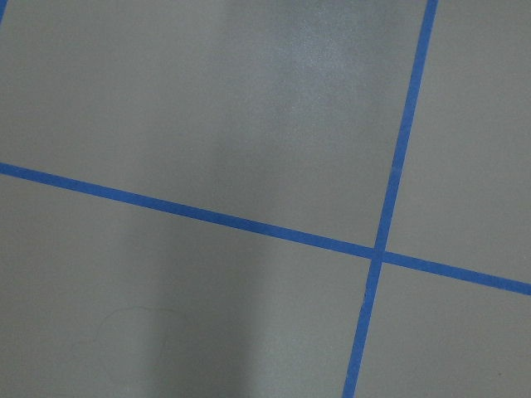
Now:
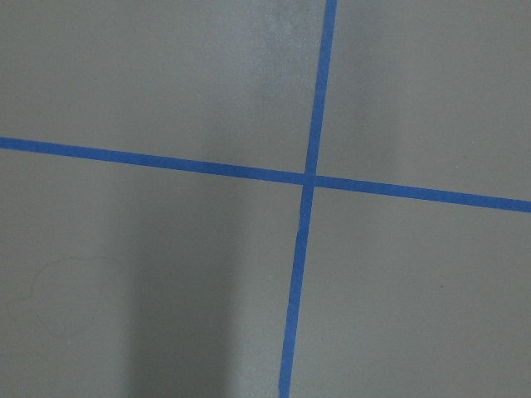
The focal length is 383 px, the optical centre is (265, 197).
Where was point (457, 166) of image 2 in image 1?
[526, 256]
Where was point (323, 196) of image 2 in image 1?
[391, 273]
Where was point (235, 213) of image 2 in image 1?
[302, 280]
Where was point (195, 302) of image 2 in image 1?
[255, 364]
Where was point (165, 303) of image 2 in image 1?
[225, 362]
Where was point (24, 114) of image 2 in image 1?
[108, 162]
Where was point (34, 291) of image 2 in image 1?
[99, 336]
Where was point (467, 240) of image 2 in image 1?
[530, 331]
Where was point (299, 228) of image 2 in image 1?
[364, 302]
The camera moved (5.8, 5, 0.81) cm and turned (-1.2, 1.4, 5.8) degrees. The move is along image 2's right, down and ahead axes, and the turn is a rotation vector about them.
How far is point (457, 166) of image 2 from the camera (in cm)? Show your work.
Same point in image 1: (526, 256)
Lens distortion: small
Corrected for the turn = (526, 256) rotated by (1.2, -1.4, -5.8) degrees = (516, 221)
Shift in x = 516 − 457 = 59 px
Pixels from centre = 516 − 265 = 251 px
Depth = (focal length × move right − pixels from centre × move ahead) ÷ shift = (383 × 5.8 − 251 × 0.81) ÷ 59 = (2221.4 − 203.31) ÷ 59 = 2018.09 ÷ 59 = 34.2 cm
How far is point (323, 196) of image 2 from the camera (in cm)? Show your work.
Same point in image 1: (391, 273)
Lens distortion: small
Corrected for the turn = (391, 273) rotated by (1.2, -1.4, -5.8) degrees = (387, 252)
Shift in x = 387 − 323 = 64 px
Pixels from centre = 387 − 265 = 122 px
Depth = (focal length × move right − pixels from centre × move ahead) ÷ shift = (383 × 5.8 − 122 × 0.81) ÷ 64 = (2221.4 − 98.82) ÷ 64 = 2122.58 ÷ 64 = 33.2 cm
